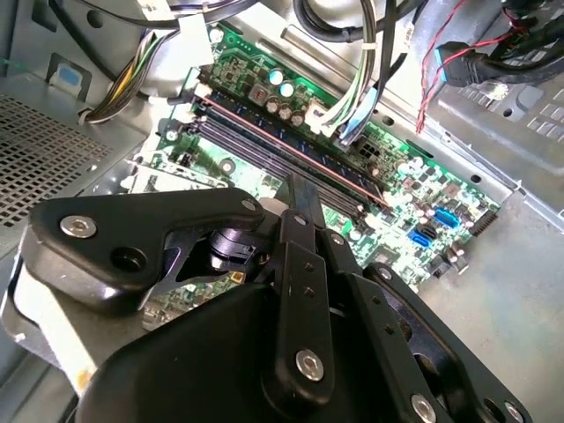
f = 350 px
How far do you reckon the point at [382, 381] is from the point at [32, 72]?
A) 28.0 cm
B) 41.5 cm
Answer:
A)
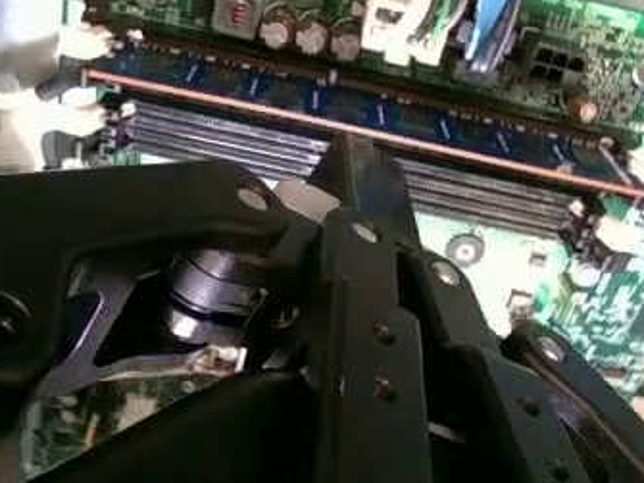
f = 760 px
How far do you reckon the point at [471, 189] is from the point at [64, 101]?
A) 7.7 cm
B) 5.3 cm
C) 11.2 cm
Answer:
C)
